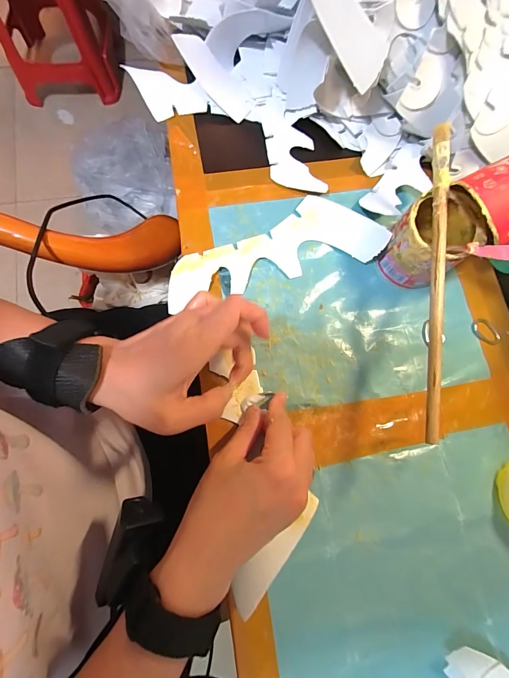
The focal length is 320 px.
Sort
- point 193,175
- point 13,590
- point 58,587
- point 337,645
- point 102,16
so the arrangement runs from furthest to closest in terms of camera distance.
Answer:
point 102,16
point 193,175
point 337,645
point 58,587
point 13,590

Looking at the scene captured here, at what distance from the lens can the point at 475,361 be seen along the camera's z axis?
31.4cm

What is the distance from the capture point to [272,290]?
1.056ft

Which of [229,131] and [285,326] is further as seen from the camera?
[229,131]

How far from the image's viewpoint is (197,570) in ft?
0.665

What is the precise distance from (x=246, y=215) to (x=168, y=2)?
24.6 cm

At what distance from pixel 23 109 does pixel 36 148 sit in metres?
0.142

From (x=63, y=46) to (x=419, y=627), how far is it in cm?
190.9

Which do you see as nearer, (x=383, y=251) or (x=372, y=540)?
(x=372, y=540)

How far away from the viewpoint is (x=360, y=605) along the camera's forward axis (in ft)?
0.870

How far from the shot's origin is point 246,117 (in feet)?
1.195

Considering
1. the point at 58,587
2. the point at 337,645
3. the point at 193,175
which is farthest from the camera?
the point at 193,175

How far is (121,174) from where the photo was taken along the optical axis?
1.007 meters

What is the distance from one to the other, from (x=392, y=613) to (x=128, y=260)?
17.70 inches

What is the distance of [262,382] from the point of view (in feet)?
0.989

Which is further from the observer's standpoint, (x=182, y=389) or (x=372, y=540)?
(x=372, y=540)

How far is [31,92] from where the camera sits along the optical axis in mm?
1111

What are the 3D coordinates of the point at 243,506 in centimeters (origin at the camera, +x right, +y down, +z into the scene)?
(-0.7, 10.9, 21.0)

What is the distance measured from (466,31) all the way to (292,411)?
337 millimetres

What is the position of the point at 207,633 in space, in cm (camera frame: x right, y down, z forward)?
(-3.0, 18.8, 20.7)

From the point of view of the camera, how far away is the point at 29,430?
0.757 feet

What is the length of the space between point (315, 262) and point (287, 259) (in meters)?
0.029

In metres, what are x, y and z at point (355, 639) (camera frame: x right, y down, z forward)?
(0.081, 0.242, 0.261)
